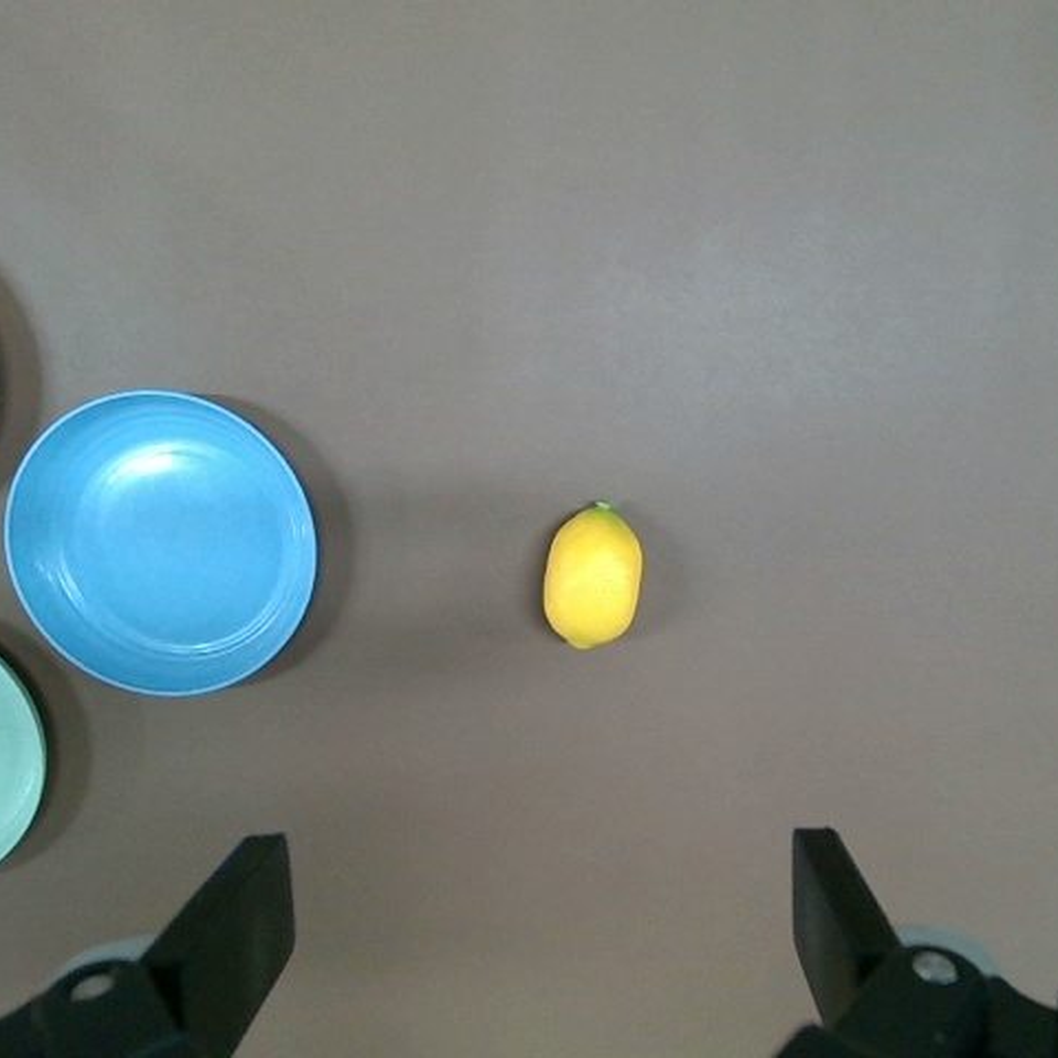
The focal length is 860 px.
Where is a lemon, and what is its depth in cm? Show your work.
Location: (598, 560)
Opposite edges: (586, 647), (600, 502)
Apparent size = √((600 - 586)² + (647 - 502)²) = 146 px
Physical size ≈ 9.1 cm
Distance from the camera = focal length · physical size / apparent size = 860 · 9.1 / 146 = 53.6 cm
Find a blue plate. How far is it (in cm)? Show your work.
Location: (162, 530)
Opposite edges: (47, 430), (273, 656)
Apparent size = √((273 - 47)² + (656 - 430)²) = 320 px
Physical size ≈ 19.7 cm
Distance from the camera = focal length · physical size / apparent size = 860 · 19.7 / 320 = 52.9 cm
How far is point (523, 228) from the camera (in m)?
0.540
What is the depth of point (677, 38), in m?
0.524
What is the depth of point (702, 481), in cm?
56.4
